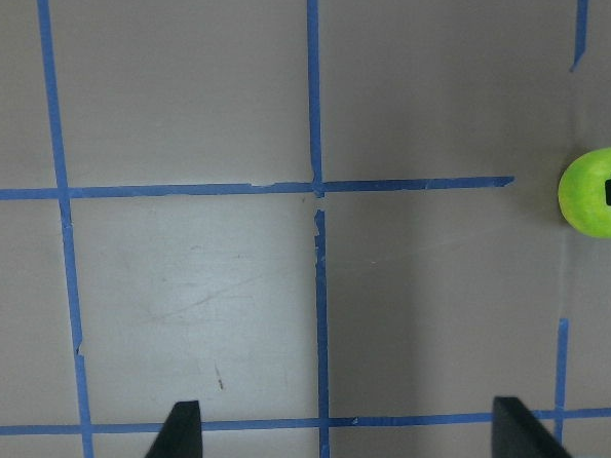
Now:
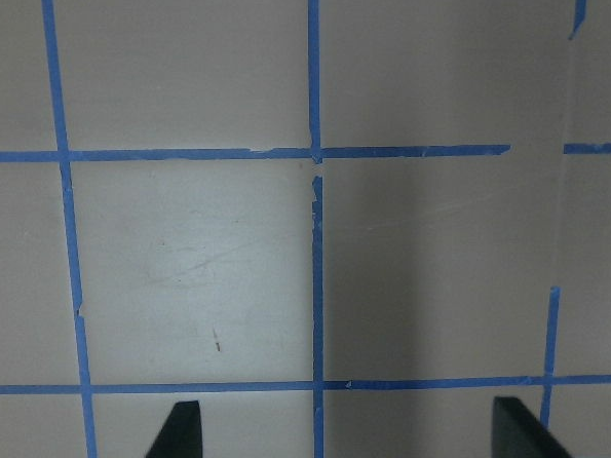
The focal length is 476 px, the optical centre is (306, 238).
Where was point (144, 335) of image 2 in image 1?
[145, 373]
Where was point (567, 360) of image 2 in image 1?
[578, 394]
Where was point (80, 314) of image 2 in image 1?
[80, 353]
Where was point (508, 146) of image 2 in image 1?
[511, 178]
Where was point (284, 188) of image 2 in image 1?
[286, 222]
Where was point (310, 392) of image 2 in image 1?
[316, 430]
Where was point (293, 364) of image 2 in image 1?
[297, 400]
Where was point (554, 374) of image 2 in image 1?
[564, 407]
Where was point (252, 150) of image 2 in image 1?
[253, 185]
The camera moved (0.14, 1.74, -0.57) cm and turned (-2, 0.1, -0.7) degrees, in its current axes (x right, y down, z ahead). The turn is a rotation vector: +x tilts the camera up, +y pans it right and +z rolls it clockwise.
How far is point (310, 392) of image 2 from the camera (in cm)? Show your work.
In image 1: (316, 430)
Lens distortion: small
Corrected for the turn = (316, 430) rotated by (2, -0.1, 0.7) degrees = (313, 411)
Shift in y = 411 - 392 = 19 px
Pixels from centre = 411 - 238 = 173 px
Depth = (focal length * move down - pixels from centre * move ahead) / shift = (476 * 1.74 - 173 * (-0.57)) / 19 = (828.24 - (-98.61)) / 19 = 926.85 / 19 = 48.8 cm
